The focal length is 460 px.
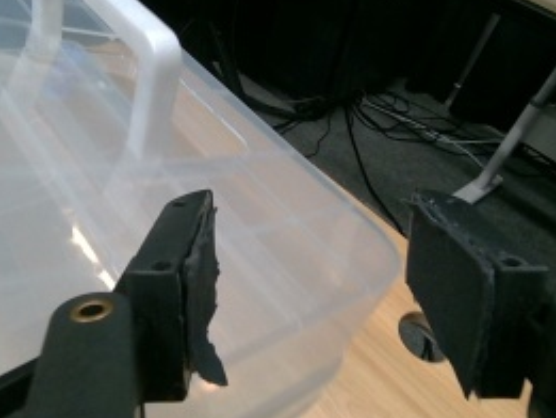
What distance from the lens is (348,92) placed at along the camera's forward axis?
1.826m

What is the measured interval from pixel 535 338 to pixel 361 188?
5.056ft

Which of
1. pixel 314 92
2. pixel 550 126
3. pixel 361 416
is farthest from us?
pixel 314 92

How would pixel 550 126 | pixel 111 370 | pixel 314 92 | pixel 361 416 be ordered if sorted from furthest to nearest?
1. pixel 314 92
2. pixel 550 126
3. pixel 361 416
4. pixel 111 370

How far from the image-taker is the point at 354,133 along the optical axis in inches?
72.00

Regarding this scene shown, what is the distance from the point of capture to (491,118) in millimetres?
2018

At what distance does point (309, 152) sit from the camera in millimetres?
1677

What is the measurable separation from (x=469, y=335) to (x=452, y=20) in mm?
2149

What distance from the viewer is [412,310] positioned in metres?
0.425

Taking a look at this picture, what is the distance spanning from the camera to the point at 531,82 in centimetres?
184.2

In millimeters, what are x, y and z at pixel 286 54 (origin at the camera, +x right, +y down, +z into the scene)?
(32, -580, 1717)

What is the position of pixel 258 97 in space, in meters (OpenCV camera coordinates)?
(-0.076, -0.445, 1.826)

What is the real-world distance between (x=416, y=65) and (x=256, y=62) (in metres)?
0.788

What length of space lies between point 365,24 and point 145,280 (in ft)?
5.430

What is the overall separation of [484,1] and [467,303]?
1.054m

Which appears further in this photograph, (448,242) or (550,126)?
(550,126)

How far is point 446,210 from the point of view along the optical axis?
93mm

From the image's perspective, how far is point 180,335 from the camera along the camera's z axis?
73 millimetres

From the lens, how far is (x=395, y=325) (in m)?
0.409

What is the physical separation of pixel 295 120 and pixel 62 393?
178.0cm

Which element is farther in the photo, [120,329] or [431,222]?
[431,222]

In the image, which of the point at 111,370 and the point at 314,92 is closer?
the point at 111,370

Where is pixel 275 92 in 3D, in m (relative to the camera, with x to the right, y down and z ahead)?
(-0.009, -0.468, 1.848)
